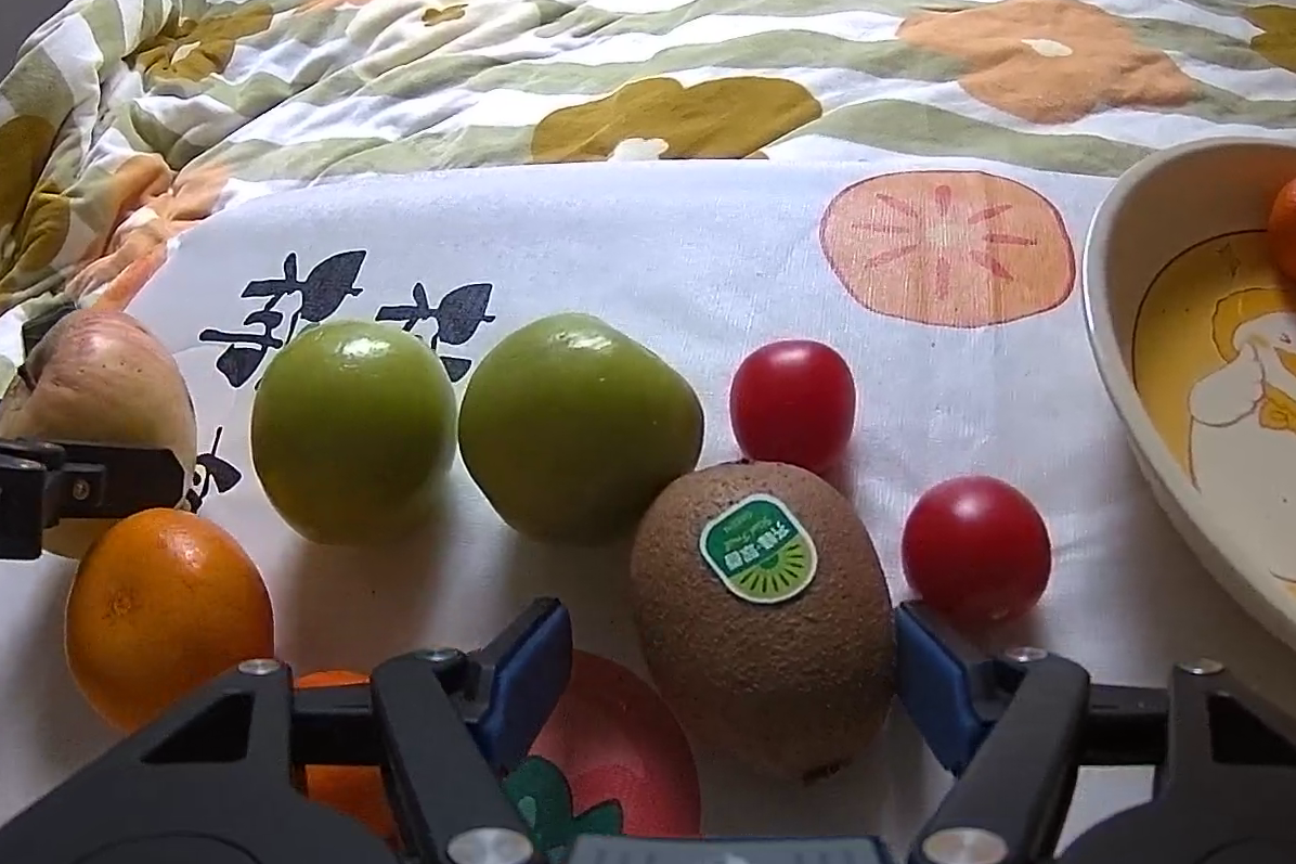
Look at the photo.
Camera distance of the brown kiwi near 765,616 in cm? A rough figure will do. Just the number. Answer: 14
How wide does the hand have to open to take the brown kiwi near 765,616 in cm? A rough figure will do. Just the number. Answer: 5
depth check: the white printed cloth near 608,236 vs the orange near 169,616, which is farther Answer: white printed cloth
